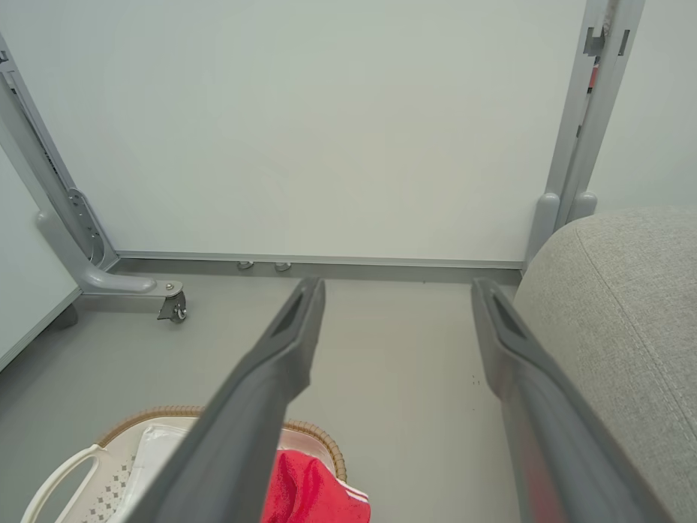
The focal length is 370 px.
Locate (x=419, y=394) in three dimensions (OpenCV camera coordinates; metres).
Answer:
(0.117, 0.220, 0.604)

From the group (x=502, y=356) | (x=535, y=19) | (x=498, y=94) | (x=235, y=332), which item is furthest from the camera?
(x=235, y=332)

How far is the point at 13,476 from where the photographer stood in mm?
576

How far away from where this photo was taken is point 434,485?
49.1cm

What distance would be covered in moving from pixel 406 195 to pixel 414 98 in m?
0.175

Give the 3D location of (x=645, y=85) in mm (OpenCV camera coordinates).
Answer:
(463, -276, 520)

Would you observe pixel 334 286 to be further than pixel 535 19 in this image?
Yes

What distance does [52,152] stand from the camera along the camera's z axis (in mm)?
768

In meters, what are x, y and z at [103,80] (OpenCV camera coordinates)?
(-0.429, -0.317, 0.670)

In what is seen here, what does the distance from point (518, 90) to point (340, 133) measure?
0.301 m

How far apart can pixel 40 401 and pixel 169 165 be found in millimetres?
482

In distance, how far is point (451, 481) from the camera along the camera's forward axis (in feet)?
1.612

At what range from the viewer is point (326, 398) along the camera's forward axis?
2.040 feet

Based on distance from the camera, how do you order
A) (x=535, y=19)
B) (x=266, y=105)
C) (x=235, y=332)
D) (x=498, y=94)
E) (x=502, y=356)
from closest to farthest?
(x=502, y=356) → (x=535, y=19) → (x=498, y=94) → (x=266, y=105) → (x=235, y=332)

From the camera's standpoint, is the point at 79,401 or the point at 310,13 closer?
the point at 310,13

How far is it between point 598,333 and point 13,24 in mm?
965

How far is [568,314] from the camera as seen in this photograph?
0.335 metres

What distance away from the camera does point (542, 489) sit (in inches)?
2.34

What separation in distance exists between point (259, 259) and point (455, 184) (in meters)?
0.460

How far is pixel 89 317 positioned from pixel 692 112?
4.010ft

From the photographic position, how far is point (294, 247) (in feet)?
2.685

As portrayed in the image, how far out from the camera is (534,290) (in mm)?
411

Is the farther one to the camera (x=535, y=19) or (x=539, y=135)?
(x=539, y=135)
